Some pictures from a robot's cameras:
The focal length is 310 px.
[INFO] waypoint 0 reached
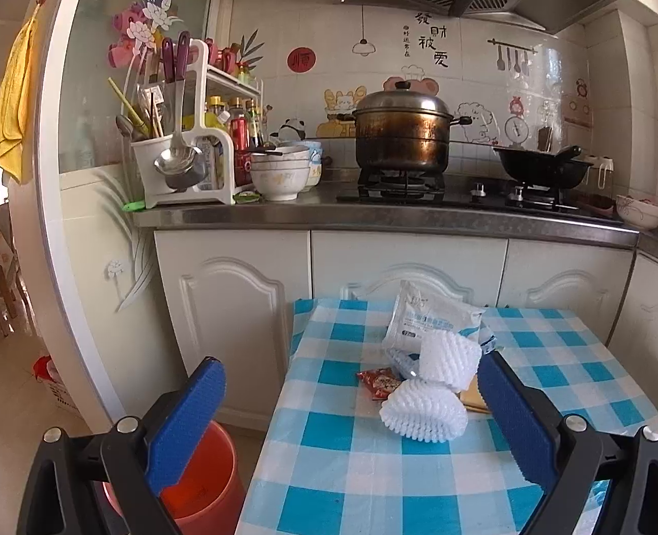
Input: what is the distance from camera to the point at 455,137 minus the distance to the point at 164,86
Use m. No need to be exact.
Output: 0.46 meters
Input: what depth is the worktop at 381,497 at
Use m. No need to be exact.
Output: 0.24 meters
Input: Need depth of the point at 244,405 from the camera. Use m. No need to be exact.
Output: 0.84 meters
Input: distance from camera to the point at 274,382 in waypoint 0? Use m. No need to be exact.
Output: 0.78 meters
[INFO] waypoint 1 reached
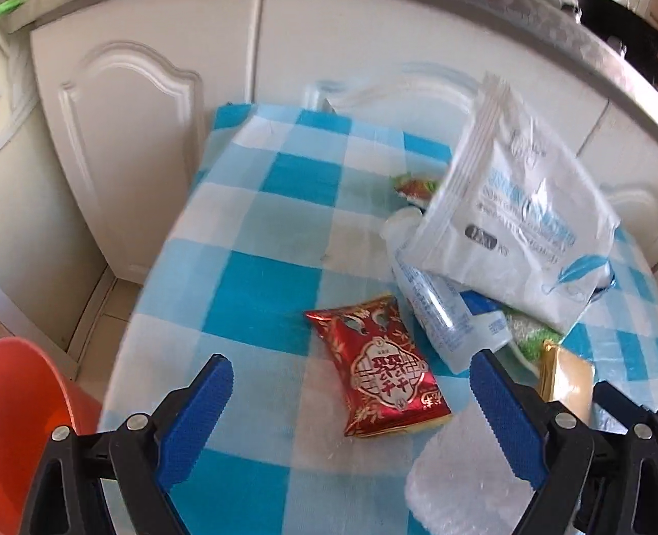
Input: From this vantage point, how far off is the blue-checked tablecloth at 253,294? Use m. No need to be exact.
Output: 0.17 meters
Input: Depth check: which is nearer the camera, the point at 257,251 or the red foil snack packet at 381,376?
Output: the red foil snack packet at 381,376
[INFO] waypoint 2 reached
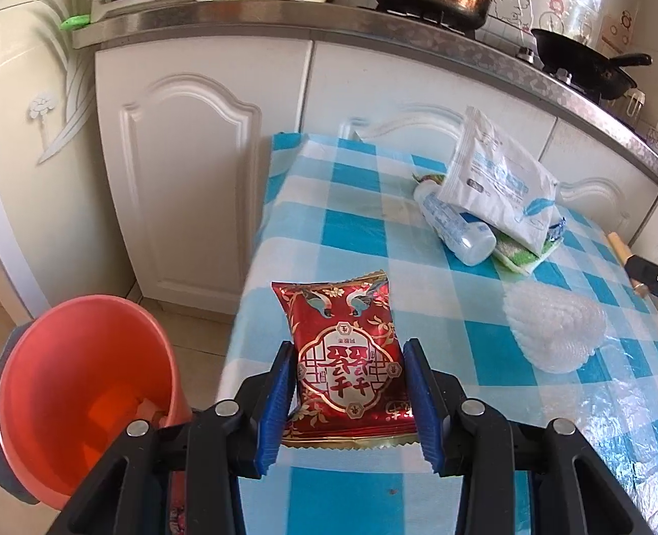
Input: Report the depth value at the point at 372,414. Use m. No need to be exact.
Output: 0.10 meters
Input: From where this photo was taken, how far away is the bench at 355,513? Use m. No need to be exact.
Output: 0.11 meters
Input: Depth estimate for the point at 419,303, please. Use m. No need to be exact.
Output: 0.22 meters
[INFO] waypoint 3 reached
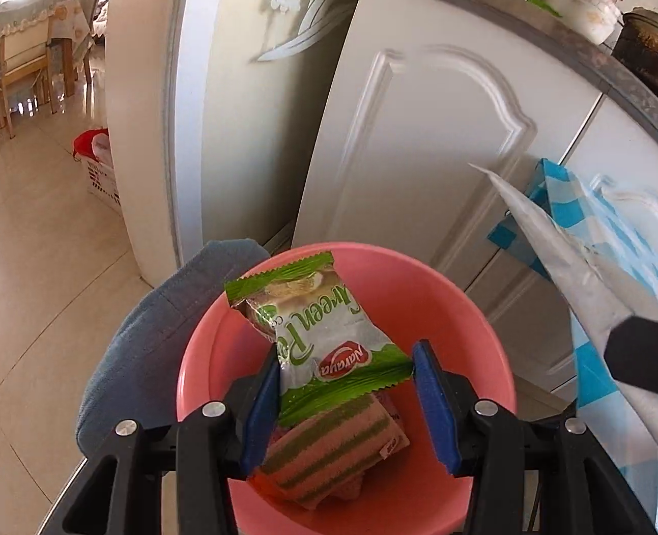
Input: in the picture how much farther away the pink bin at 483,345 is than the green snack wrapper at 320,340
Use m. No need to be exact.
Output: 0.11 meters
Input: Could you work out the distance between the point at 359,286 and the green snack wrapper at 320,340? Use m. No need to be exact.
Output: 0.15 meters
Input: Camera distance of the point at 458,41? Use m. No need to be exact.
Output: 0.34 meters
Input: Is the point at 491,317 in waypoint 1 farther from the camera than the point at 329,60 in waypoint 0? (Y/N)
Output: N
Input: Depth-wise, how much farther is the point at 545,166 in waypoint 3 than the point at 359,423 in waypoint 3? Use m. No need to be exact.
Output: 0.12 meters
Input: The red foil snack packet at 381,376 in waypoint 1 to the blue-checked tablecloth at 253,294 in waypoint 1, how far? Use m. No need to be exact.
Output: 0.08 meters
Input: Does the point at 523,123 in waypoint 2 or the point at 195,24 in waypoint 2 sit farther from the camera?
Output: the point at 523,123 in waypoint 2
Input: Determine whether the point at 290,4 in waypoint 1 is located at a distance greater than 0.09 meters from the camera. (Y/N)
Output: Y
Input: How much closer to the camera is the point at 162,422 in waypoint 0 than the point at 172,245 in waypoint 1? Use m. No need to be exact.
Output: 0.11 meters
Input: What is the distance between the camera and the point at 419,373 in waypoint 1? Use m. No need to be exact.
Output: 0.14 meters
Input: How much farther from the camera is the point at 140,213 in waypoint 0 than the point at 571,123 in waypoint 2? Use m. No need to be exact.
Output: 0.27 meters
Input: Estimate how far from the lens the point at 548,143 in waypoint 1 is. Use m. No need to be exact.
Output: 0.11 meters
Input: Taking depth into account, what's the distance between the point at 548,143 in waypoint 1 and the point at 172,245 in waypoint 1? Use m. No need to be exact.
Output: 0.22 meters
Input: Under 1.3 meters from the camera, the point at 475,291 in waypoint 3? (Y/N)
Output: Y
